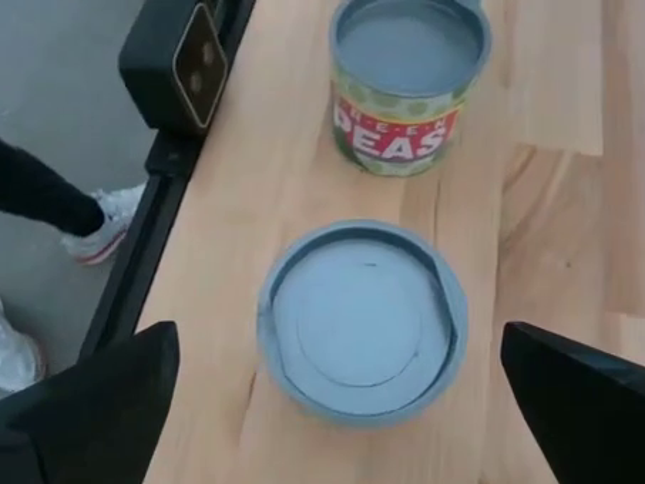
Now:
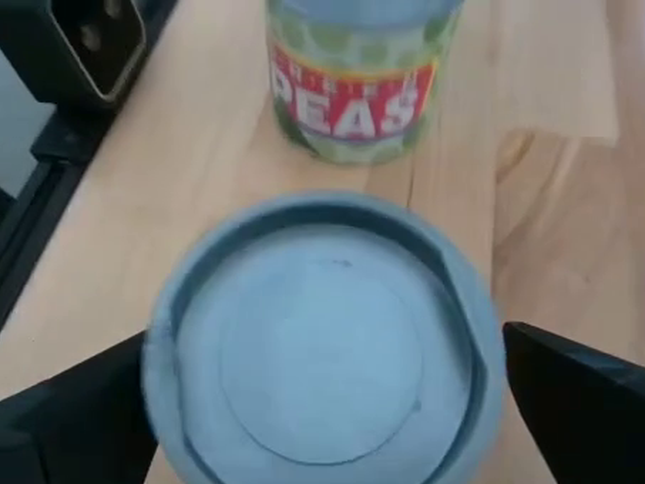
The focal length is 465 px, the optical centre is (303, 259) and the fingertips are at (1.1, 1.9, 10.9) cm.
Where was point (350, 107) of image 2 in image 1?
[396, 141]
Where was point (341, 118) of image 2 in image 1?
[388, 148]
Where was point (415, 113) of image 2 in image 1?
[443, 140]
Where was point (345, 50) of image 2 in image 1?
[396, 106]
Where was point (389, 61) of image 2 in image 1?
[427, 113]
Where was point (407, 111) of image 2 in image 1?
[437, 140]
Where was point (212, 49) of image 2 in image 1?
[278, 74]
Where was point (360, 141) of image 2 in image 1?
[401, 161]
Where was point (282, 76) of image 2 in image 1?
[344, 115]
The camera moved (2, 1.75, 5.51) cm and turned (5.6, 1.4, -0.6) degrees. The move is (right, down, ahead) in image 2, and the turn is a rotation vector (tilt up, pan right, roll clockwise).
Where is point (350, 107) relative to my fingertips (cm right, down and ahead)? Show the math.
Same point in image 1: (396, 141)
Lens distortion: small
Corrected for the turn = (396, 141) rotated by (-5.6, -1.4, 0.6) degrees = (384, 190)
Disparity in y = 190 - 107 = 83 px
Pixels from centre = 190 - 259 = -69 px
Depth = (focal length × move down - pixels from centre × move ahead) / disparity = (465 × 1.75 - (-69) × 5.51) / 83 = (813.75 - (-380.19)) / 83 = 1193.94 / 83 = 14.4 cm
Right of the camera = (x - centre x) × depth / focal length = (350 - 303) × 14.4 / 465 = 1.5 cm
Down from the camera = (y - centre y) × depth / focal length = (107 - 259) × 14.4 / 465 = -4.7 cm
Offset = (right, down, depth) - fingertips = (1.5, -4.7, 14.4) - (1.1, 1.9, 10.9) = (0.4, -6.6, 3.5) cm
Between the fingers? no
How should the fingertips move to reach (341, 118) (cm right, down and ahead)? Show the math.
Same point in image 1: (388, 148)
Lens distortion: small
Corrected for the turn = (388, 148) rotated by (-5.6, -1.4, 0.6) degrees = (376, 196)
Disparity in y = 196 - 118 = 78 px
Pixels from centre = 196 - 259 = -63 px
Depth = (focal length × move down - pixels from centre × move ahead) / disparity = (465 × 1.75 - (-63) × 5.51) / 78 = (813.75 - (-347.13)) / 78 = 1160.88 / 78 = 14.9 cm
Right of the camera = (x - centre x) × depth / focal length = (341 - 303) × 14.9 / 465 = 1.2 cm
Down from the camera = (y - centre y) × depth / focal length = (118 - 259) × 14.9 / 465 = -4.5 cm
Offset = (right, down, depth) - fingertips = (1.2, -4.5, 14.9) - (1.1, 1.9, 10.9) = (0.1, -6.4, 4.0) cm
Between the fingers? no
